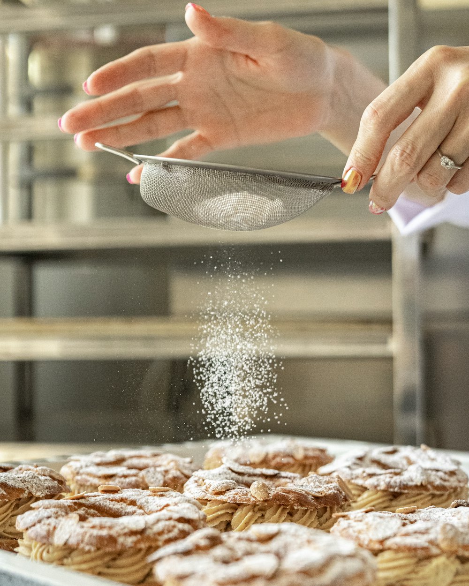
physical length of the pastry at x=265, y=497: 0.094 metres
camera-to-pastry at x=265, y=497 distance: 0.598 metres
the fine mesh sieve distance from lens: 0.665 metres
